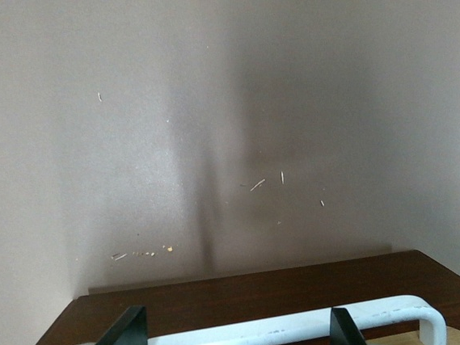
### Give the sideways, vertical and forward/back distances from the fingertips to the white bar handle near <280, 330>.
2.2 centimeters to the right, 0.8 centimeters down and 0.0 centimeters back to reach the white bar handle near <280, 330>.

